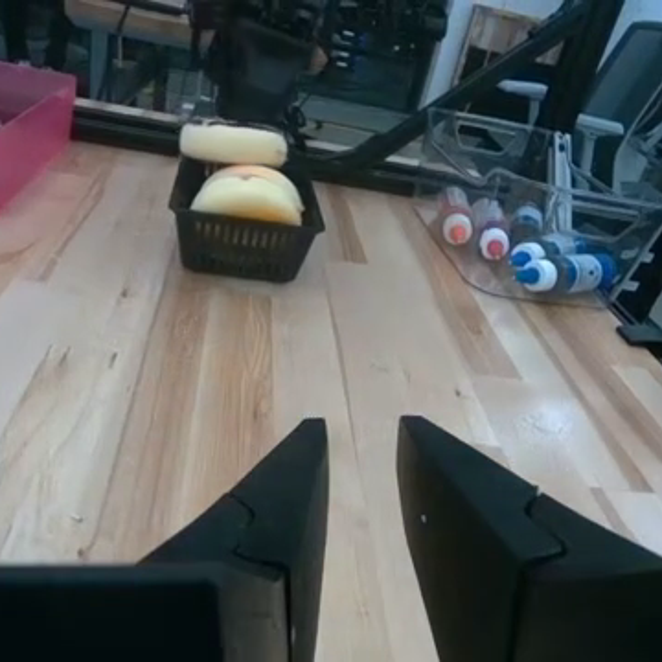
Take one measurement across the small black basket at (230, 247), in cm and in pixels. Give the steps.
Physical span ≈ 10.7 cm
Edges: (174, 216), (323, 227)
Span in pixels = √((323 − 174)² + (227 − 216)²) = 149 px
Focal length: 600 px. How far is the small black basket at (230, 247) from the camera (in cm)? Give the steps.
Distance = focal length × physical span ÷ span in pixels = 600 × 10.7 ÷ 149 = 43.1 cm
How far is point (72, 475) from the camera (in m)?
0.271
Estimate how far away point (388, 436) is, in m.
0.339
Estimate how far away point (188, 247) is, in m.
0.443
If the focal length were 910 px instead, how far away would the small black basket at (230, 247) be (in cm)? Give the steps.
Distance = focal length × physical span ÷ span in pixels = 910 × 10.7 ÷ 149 = 65.3 cm
